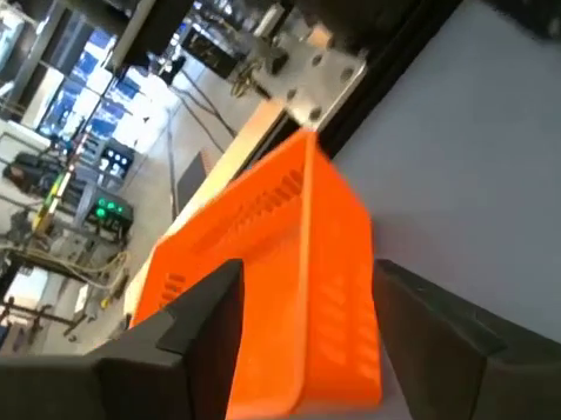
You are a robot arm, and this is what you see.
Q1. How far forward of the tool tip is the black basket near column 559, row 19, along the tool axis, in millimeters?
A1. Around 63mm to go.

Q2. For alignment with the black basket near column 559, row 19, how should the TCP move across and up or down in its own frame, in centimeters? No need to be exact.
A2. It's 10cm to the right and 8cm up.

